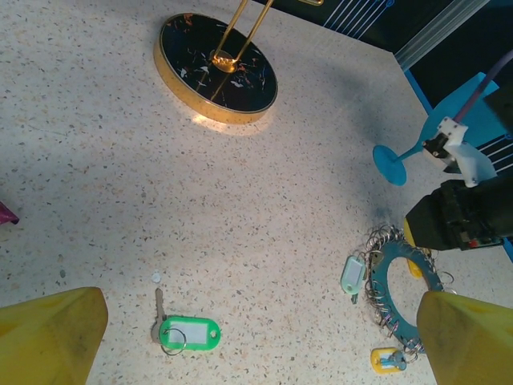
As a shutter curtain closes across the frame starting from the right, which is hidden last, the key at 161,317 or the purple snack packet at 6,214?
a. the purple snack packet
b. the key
a. the purple snack packet
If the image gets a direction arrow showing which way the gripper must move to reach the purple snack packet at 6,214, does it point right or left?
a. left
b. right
a. left
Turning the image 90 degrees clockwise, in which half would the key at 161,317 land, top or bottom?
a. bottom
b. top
b. top
